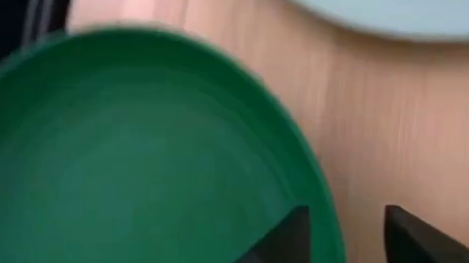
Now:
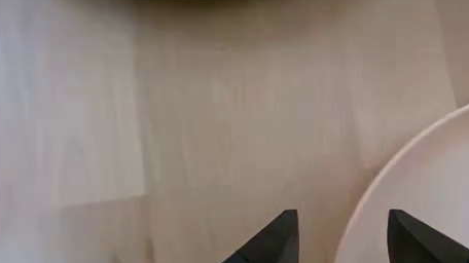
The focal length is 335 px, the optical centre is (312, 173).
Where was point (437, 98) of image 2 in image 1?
out of view
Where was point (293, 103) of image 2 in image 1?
[462, 156]
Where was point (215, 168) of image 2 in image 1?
[371, 196]
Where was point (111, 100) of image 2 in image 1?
[298, 109]
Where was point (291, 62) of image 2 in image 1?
out of view
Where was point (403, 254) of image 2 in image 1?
on the gripper
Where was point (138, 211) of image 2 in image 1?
hidden
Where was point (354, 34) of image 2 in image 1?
out of view
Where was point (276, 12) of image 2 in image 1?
out of view
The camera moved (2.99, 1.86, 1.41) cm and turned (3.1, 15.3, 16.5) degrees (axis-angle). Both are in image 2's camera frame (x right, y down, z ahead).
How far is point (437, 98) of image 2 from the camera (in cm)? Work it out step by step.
In image 1: out of view, so can't triangulate
Estimated depth ≈ 14.4 cm
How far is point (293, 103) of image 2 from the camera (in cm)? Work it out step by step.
In image 1: (462, 156)
Lens distortion: small
With the camera's turn undone = (462, 156) rotated by (-3.1, -15.3, -16.5) degrees = (357, 148)
Disparity in x = 357 - 293 = 64 px
Pixels from centre = 357 - 312 = 45 px
Depth = (focal length · move right - pixels from centre · move ahead) / disparity = (335 · 2.99 - 45 · 1.41) / 64 = (1001.65 - 63.45) / 64 = 938.2 / 64 = 14.7 cm
